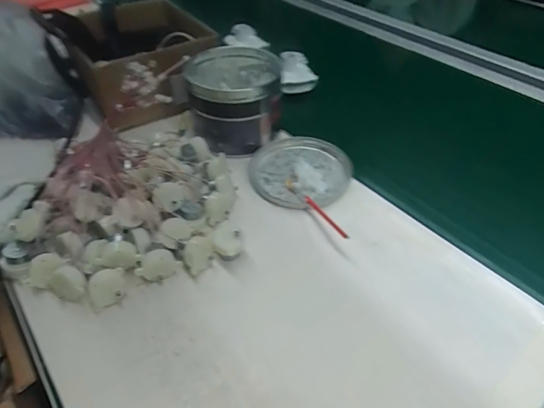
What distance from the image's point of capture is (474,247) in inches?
34.83

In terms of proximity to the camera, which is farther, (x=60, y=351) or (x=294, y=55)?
(x=294, y=55)

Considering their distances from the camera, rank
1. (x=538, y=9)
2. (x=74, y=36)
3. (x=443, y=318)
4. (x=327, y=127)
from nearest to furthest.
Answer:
(x=443, y=318) < (x=74, y=36) < (x=327, y=127) < (x=538, y=9)

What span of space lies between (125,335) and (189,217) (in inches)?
5.16

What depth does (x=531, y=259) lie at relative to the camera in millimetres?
845

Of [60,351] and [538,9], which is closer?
[60,351]

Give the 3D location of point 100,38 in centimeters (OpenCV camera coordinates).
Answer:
(-27.2, -26.1, 58.5)

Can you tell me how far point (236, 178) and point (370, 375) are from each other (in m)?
0.267

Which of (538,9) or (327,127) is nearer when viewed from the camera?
(327,127)

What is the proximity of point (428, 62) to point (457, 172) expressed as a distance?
0.261m

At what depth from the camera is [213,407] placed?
29.2 cm

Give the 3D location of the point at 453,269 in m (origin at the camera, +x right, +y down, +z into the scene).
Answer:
(0.188, 0.067, 0.383)

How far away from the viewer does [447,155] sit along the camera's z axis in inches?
31.93

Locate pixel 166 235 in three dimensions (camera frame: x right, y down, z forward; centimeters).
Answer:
(-10.8, 3.2, 37.9)

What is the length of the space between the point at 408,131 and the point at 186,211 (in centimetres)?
57.2

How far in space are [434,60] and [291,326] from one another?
606 millimetres

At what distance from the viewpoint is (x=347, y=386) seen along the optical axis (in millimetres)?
304

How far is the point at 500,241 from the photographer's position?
0.865 metres

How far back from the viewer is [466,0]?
1520 mm

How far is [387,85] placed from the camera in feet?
2.419

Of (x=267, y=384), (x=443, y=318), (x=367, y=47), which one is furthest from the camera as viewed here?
(x=367, y=47)

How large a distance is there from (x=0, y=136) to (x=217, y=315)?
1.410 feet

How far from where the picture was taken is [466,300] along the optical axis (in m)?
0.357
